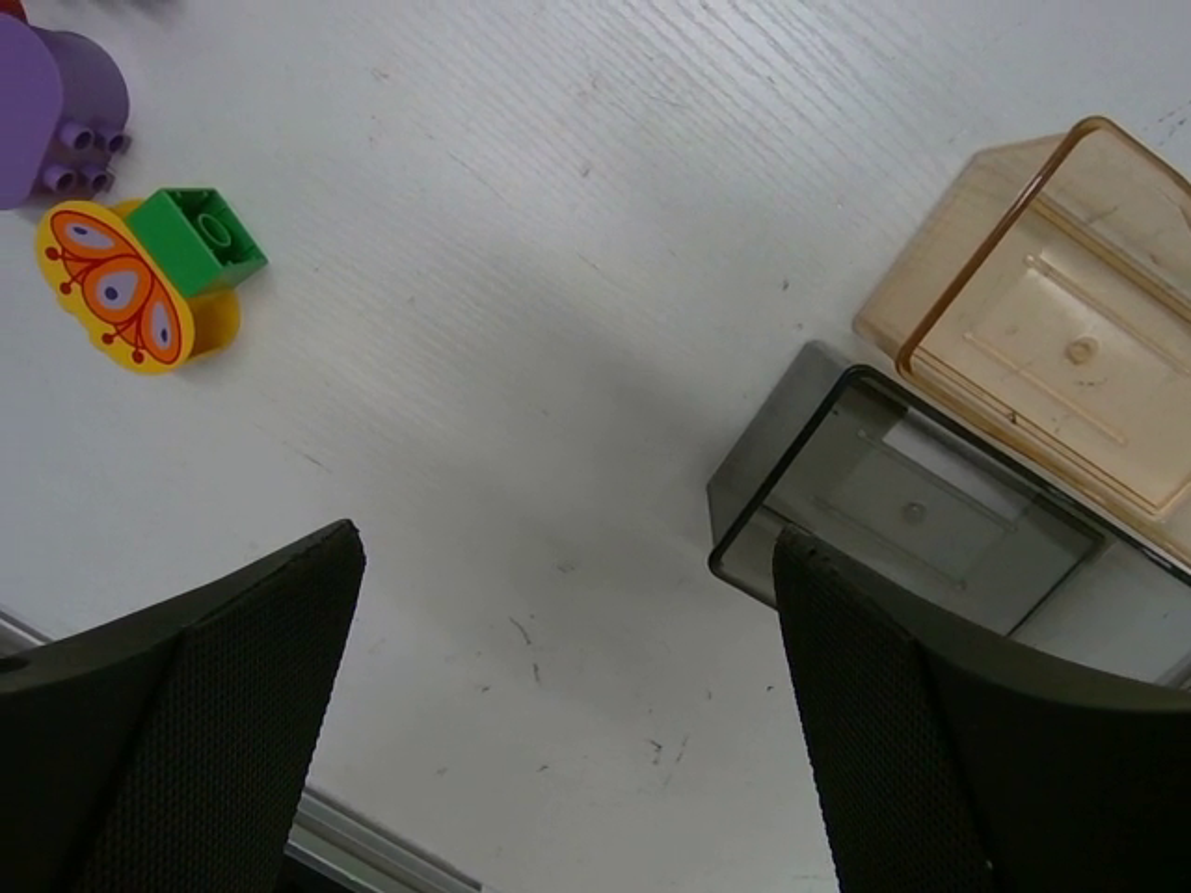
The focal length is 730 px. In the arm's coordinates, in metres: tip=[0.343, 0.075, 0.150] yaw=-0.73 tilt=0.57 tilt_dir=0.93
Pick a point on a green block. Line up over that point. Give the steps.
Green block: at (188, 227)
Going straight down, the gripper lands at: (603, 386)
Gap right in the image: about -0.138 m
Gap up in the image: about 0.059 m
Image right, in the arm's axes = (cos(yaw), sin(yaw)) = (cos(-0.73), sin(-0.73)) = (0.745, -0.667)
Image up, in the arm's axes = (-sin(yaw), cos(yaw)) = (0.667, 0.745)
Move = gap right * image right + gap up * image up = -0.138 * (0.745, -0.667) + 0.059 * (0.667, 0.745) = (-0.063, 0.136) m
Target = tip + move = (0.343, 0.075) + (-0.063, 0.136) = (0.280, 0.211) m
Length of the move = sqrt((-0.063)^2 + 0.136^2) = 0.150 m
Lined up before moving (within 0.02 m)? 0.150 >= 0.02, so no
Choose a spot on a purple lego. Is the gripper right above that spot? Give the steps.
Purple lego: at (64, 93)
Going straight down, the gripper lands at: (603, 386)
Gap right in the image: about -0.171 m
Gap up in the image: about 0.100 m
Image right, in the arm's axes = (cos(yaw), sin(yaw)) = (cos(-0.73), sin(-0.73)) = (0.745, -0.667)
Image up, in the arm's axes = (-sin(yaw), cos(yaw)) = (0.667, 0.745)
Move = gap right * image right + gap up * image up = -0.171 * (0.745, -0.667) + 0.100 * (0.667, 0.745) = (-0.061, 0.189) m
Target = tip + move = (0.343, 0.075) + (-0.061, 0.189) = (0.282, 0.264) m
Length of the move = sqrt((-0.061)^2 + 0.189^2) = 0.199 m
Lined up (within 0.02 m)? 0.199 >= 0.02, so no
